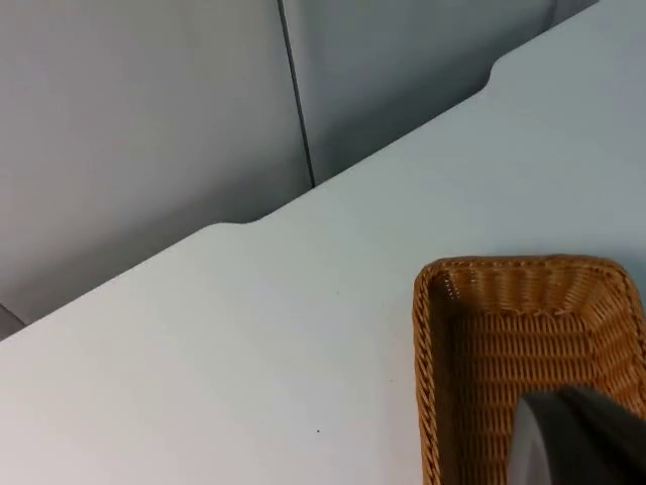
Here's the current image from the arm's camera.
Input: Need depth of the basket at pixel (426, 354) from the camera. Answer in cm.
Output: Measured from the camera, the basket at pixel (426, 354) is 54.8 cm away.
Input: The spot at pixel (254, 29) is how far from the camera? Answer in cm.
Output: The distance between the lens and the spot at pixel (254, 29) is 58.8 cm.
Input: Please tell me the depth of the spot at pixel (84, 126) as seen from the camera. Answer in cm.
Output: Measured from the camera, the spot at pixel (84, 126) is 56.5 cm away.
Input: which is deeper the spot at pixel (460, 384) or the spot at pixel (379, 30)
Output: In this photo, of the spot at pixel (460, 384) and the spot at pixel (379, 30), the more distant one is the spot at pixel (379, 30).
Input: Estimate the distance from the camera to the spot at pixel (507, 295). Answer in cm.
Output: From the look of it, the spot at pixel (507, 295) is 60.5 cm from the camera.
